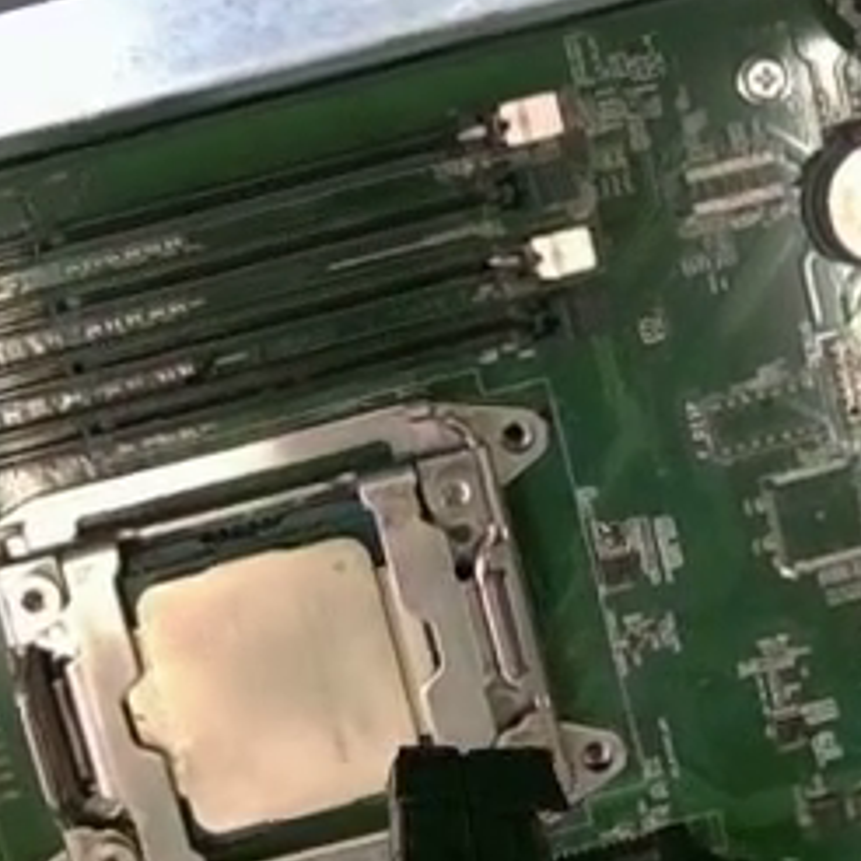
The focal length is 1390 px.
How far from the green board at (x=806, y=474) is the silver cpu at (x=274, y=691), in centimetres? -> 9.5 cm
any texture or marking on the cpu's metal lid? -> The lid is mostly smooth and plain, with a tiny round mark near one corner and a few faint smudges.
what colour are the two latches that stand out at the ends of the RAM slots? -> white
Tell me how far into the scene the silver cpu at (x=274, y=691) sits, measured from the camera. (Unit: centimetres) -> Somewhere near 22.4 cm.
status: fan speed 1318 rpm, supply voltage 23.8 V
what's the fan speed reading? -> The fan speed is 1318 rpm.
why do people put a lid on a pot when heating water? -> A lid traps heat and steam, so the water boils sooner.
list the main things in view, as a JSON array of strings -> ["motherboard", "cpu", "cpu socket frame", "memory slots", "coin cell battery", "screw", "black gripper part"]
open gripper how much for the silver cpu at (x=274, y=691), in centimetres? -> Something like 4.5 cm.
